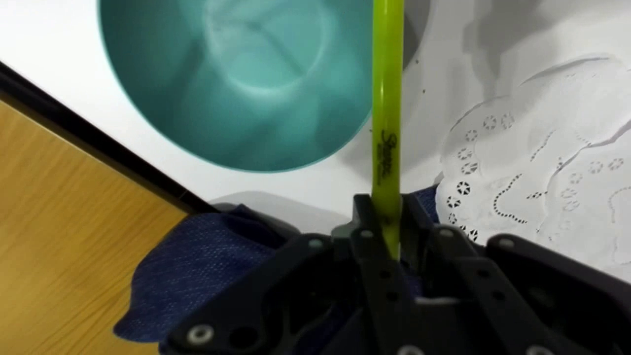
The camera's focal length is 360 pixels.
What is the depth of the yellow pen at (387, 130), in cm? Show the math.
True size ≈ 1.2 cm
Endpoints: (372, 130), (400, 130)
Size in pixels = 400 - 372 = 28 px
Depth = focal length × true size / size in pixels = 360 × 1.2 / 28 = 15.4 cm
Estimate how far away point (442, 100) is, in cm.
31.6
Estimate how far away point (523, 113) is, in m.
0.32
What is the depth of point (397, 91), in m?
0.15
